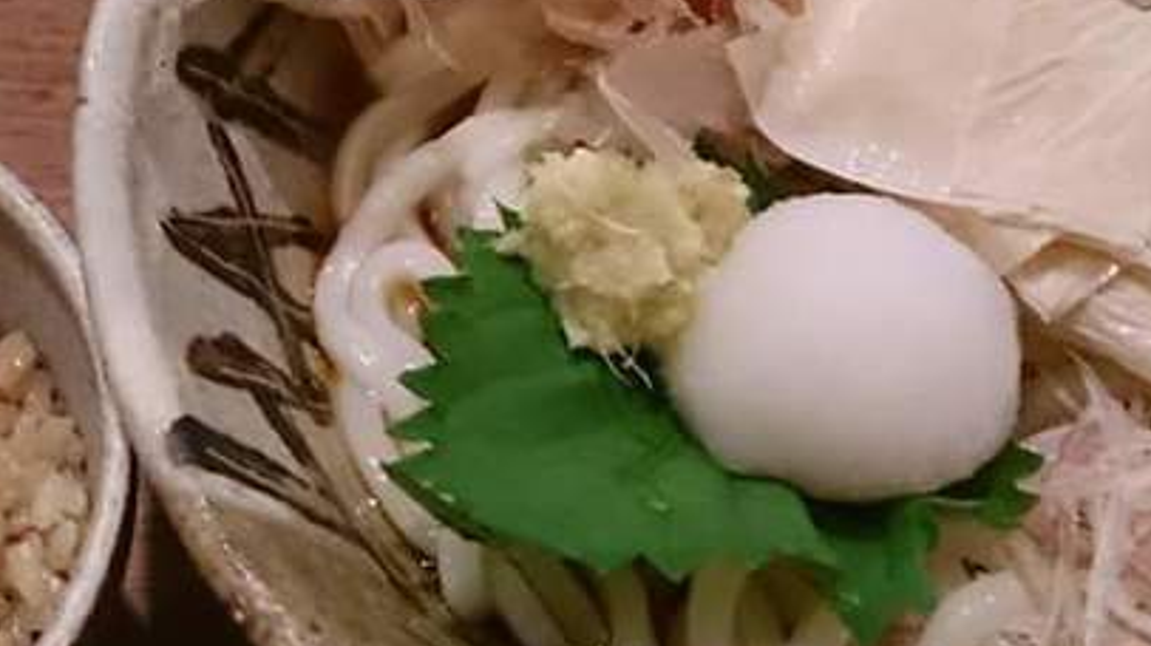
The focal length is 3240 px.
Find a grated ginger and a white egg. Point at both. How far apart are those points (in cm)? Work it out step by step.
Grated ginger: at (627, 242), depth ≈ 41.8 cm
White egg: at (851, 352), depth ≈ 41.3 cm
Offset in the image plane ≈ 3.1 cm
Depth offset = 41.8 - 41.3 = 0.5 cm
Total distance = √(offset in the image plane² + depth offset²) = √(3.1² + 0.5²) = 3.1 cm
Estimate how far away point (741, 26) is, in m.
0.456
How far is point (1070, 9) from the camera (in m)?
0.444
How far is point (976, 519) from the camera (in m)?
0.431
